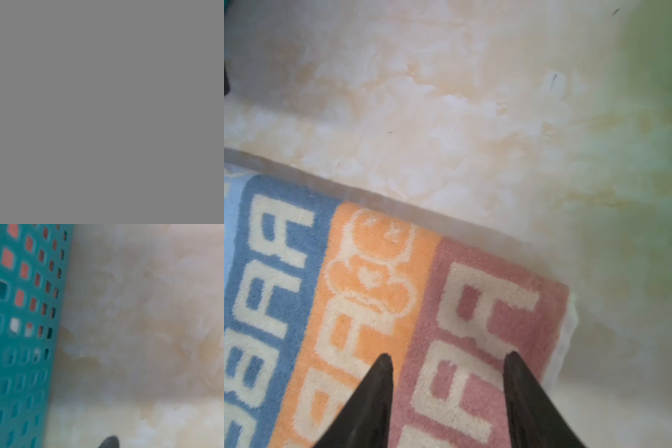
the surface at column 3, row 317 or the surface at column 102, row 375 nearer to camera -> The surface at column 3, row 317.
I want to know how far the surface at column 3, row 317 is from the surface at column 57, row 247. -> 2.4 inches.
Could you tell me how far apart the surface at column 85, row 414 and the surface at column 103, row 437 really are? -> 0.7 inches.
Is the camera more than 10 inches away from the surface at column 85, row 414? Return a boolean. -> False
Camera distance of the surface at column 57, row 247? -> 6.1 inches.
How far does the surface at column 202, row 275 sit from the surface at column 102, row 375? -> 3.4 inches.
